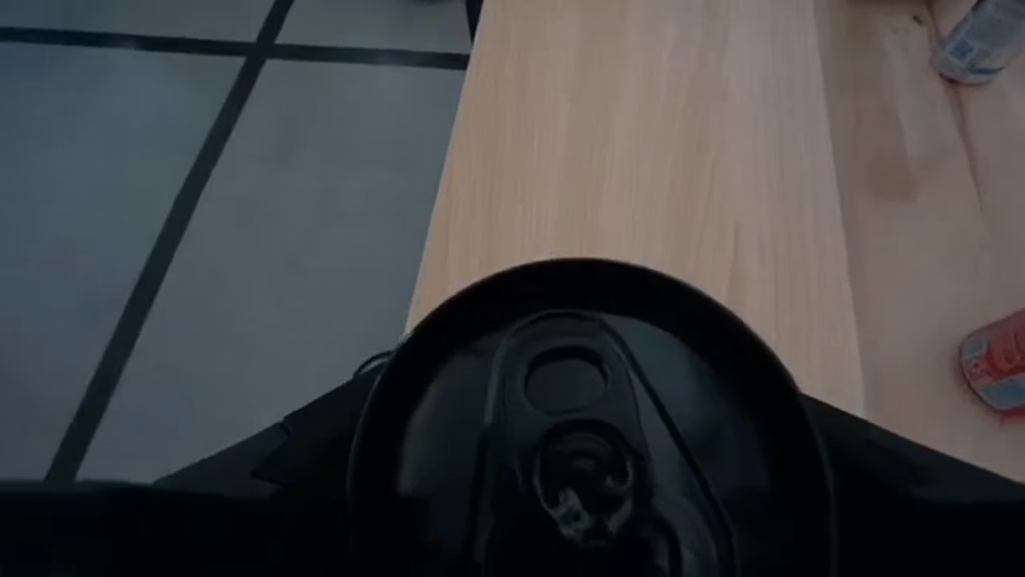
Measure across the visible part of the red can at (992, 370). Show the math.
Actual size ≈ 5.4 cm
Edge pixels: (992, 324), (992, 407)
Size in the image = 407 - 324 = 83 px
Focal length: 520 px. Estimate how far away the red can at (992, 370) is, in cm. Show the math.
Depth = focal length × actual size / size in the image = 520 × 5.4 / 83 = 33.8 cm
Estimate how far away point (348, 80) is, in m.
1.666
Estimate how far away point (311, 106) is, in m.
1.632
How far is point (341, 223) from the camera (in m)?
1.428
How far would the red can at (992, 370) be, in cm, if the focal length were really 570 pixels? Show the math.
Depth = focal length × actual size / size in the image = 570 × 5.4 / 83 = 37.1 cm
